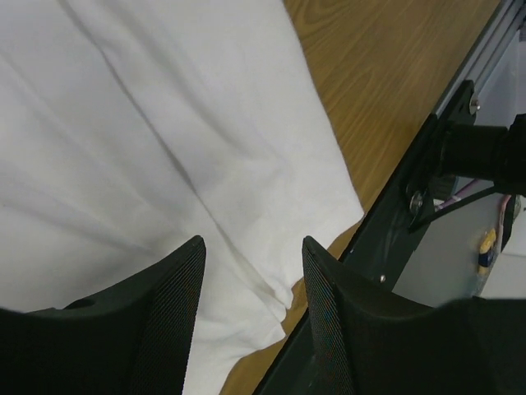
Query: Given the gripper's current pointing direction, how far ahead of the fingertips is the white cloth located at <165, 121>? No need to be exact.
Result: 0.05 m
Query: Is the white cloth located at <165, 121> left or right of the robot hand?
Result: left
